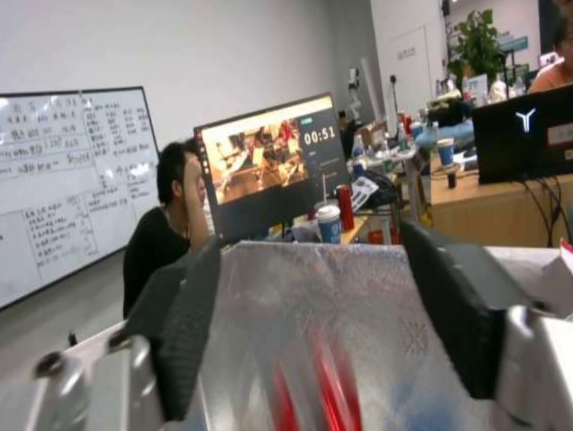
1. Pixel (145, 35) is it farther from camera than pixel (285, 191)? Return JSON.
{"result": true}
2. Could you estimate how far pixel (74, 274) is from the camera, in m? Return JSON.
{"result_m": 2.13}
3. I wonder if pixel (217, 102) is further away from the camera than pixel (42, 248). Return JSON.
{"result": true}
4. Depth estimate for pixel (80, 274), please. Answer in m. Return JSON.
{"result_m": 2.31}
